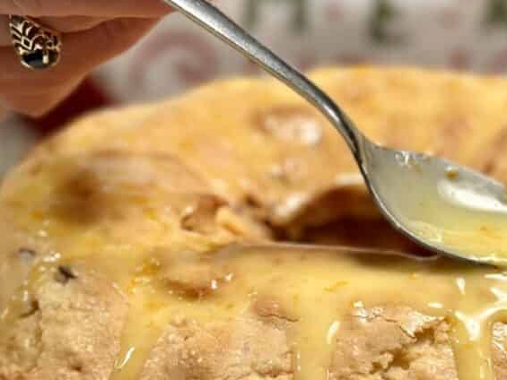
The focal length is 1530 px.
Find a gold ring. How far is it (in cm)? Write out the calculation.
Position in the image: (34, 43)
Opposite edges: (10, 17), (55, 65)
Size in pixels = √((55 − 10)² + (65 − 17)²) = 66 px
Actual size ≈ 1.8 cm
Depth = focal length × actual size / size in pixels = 1530 × 1.8 / 66 = 41.7 cm
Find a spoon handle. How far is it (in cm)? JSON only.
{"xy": [242, 44], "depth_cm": 39.3}
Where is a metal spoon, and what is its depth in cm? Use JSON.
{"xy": [406, 176], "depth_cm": 44.0}
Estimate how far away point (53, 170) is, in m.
0.477
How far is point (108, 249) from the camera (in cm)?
43.7
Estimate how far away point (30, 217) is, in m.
0.457
